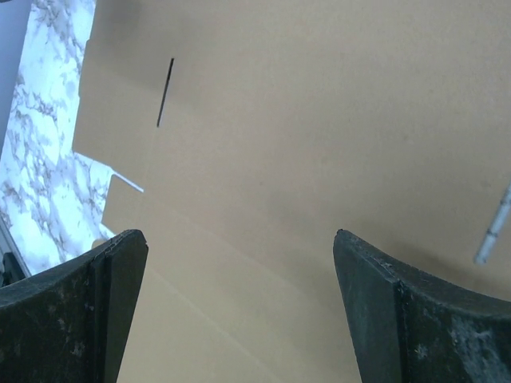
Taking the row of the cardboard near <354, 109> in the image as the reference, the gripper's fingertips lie below it.
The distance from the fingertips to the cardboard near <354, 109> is 104 millimeters.
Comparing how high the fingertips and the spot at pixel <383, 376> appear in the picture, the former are higher.
